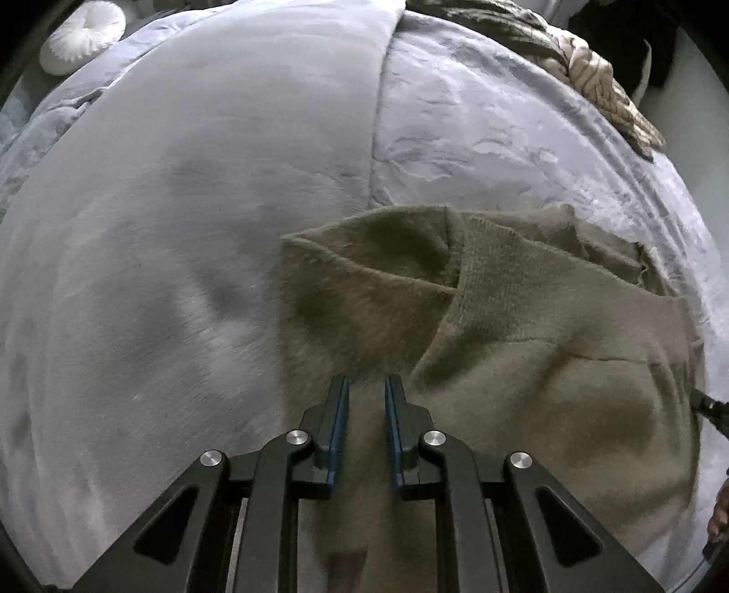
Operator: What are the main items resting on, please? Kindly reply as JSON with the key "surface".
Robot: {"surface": "a bed with a soft grey cover"}
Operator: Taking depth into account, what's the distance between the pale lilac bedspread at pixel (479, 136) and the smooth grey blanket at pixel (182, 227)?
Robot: Best guess: 29.9 cm.
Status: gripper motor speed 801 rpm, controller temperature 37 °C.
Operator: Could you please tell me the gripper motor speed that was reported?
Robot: 801 rpm
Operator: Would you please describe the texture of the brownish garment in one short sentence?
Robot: It has a soft, knitted texture with visible ribbing along an edge.
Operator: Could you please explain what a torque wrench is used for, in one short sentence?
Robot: A torque wrench is used to tighten nuts and bolts to a specific torque.
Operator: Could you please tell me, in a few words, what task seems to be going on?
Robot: Folding a garment
